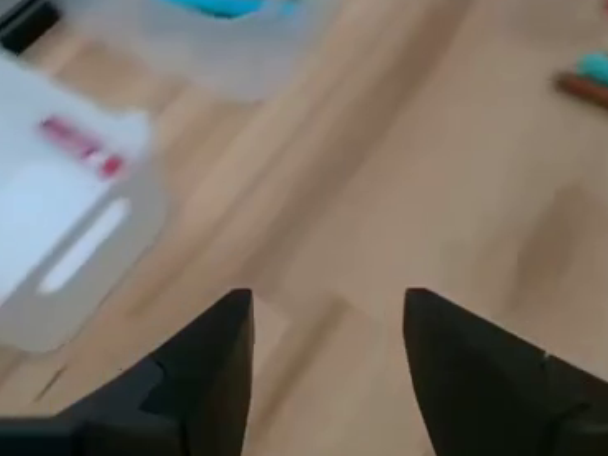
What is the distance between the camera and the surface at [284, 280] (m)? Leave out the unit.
0.308
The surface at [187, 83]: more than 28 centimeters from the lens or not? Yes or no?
Yes
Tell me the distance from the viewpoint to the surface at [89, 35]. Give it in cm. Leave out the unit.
39.8
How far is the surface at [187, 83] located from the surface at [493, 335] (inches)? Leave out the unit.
13.3
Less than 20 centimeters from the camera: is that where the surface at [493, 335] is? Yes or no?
Yes
